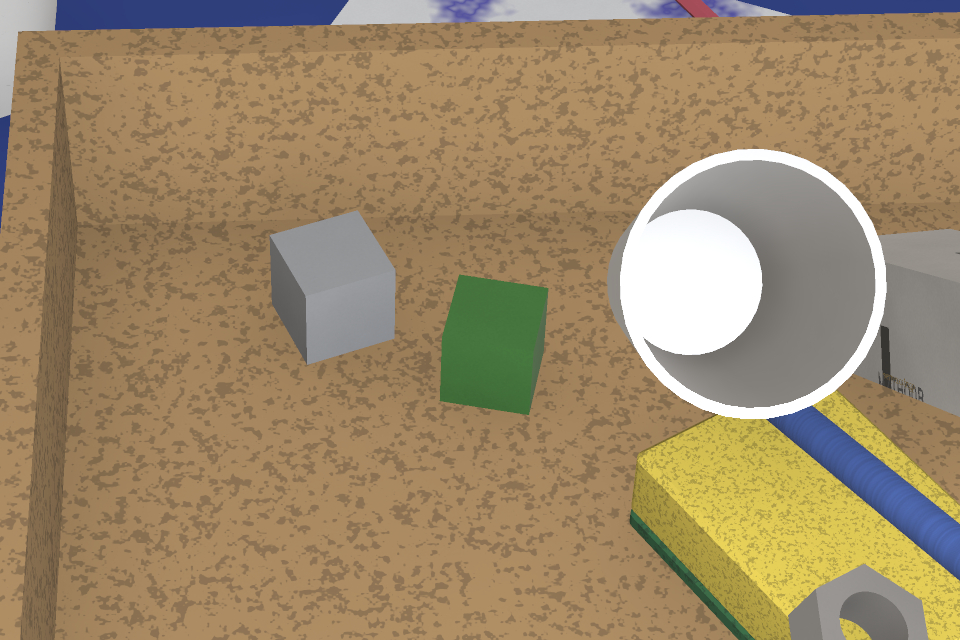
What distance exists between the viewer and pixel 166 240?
82.7 centimetres

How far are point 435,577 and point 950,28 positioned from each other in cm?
25.3

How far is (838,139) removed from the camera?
83.0 cm

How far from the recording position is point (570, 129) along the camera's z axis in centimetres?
81.8

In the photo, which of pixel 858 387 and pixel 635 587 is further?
pixel 858 387

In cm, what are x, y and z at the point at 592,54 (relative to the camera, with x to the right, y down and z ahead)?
(3.6, -8.6, 79.6)

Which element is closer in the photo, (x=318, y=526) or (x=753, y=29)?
(x=318, y=526)

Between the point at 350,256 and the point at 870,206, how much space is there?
191mm

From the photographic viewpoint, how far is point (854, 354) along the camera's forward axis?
0.662 meters

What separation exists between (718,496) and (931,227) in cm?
17.9

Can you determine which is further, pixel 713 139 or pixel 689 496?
pixel 713 139

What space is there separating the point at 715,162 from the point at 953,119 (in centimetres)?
19.7

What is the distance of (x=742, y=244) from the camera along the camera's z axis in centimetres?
75.8

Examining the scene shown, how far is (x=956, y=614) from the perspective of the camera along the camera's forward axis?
0.683 m

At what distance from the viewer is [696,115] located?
0.818 m

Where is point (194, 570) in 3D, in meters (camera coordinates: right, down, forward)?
(-0.084, 0.074, 0.725)

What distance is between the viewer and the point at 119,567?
28.55 inches
